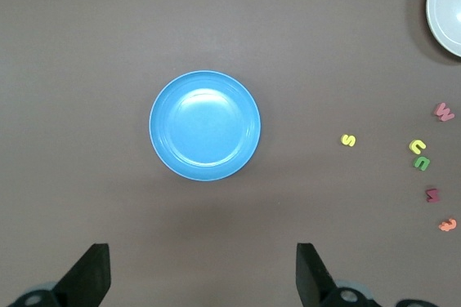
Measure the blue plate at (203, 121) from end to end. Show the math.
Actual span ≈ 19.7 cm
Edges: (149, 126), (260, 126)
Span in the image = 260 - 149 = 111 px
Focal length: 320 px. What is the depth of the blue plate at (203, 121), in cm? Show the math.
Depth = focal length × actual span / span in the image = 320 × 19.7 / 111 = 56.8 cm
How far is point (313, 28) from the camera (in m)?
0.574
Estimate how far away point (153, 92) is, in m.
0.581
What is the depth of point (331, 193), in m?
0.604
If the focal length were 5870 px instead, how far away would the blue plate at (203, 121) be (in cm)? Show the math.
Depth = focal length × actual span / span in the image = 5870 × 19.7 / 111 = 1041.8 cm
